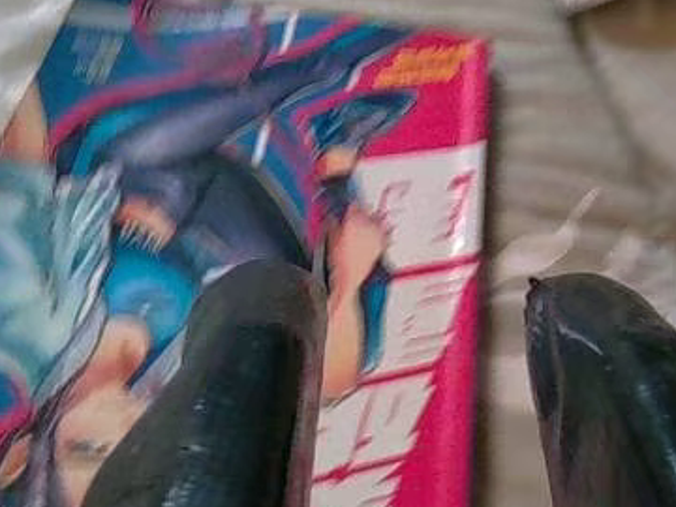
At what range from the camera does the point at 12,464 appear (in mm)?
174

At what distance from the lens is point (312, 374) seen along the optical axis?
7.5 centimetres

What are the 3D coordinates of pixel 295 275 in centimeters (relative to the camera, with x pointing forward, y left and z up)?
(9.5, 0.6, -0.3)

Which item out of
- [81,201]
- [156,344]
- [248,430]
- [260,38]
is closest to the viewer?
[248,430]

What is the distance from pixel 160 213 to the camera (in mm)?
218

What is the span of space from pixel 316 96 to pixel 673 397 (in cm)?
20.3

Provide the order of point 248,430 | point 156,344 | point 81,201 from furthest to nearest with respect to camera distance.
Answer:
point 81,201
point 156,344
point 248,430

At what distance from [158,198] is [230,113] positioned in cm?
4.1

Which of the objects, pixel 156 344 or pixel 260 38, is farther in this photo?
pixel 260 38

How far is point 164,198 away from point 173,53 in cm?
6.4

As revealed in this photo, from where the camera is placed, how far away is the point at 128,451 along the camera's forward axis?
0.063m

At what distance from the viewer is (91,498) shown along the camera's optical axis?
0.200 feet

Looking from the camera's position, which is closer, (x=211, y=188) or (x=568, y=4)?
(x=211, y=188)

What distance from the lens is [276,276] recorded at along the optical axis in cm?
9.1

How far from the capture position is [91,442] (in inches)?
7.02

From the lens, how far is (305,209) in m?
0.227

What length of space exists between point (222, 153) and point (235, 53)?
47 millimetres

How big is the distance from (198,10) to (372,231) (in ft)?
0.398

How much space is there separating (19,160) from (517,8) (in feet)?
0.637

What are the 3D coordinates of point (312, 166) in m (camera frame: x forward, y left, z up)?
(0.236, 0.008, 0.027)

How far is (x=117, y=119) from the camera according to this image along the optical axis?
238 mm

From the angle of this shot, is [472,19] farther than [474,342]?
Yes

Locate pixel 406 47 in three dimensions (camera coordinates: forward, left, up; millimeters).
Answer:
(268, -24, 74)
